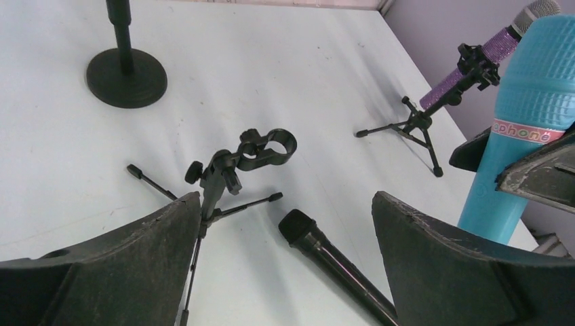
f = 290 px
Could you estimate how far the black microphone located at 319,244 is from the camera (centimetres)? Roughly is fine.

Around 39 centimetres.

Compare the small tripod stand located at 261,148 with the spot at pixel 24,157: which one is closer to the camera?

The small tripod stand located at 261,148 is the nearer one.

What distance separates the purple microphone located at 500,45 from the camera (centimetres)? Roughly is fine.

47 centimetres from the camera.

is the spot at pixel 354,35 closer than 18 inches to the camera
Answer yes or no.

no

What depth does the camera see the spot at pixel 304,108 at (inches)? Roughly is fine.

Approximately 22 inches.

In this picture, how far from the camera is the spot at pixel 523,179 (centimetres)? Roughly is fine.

Around 17 centimetres.

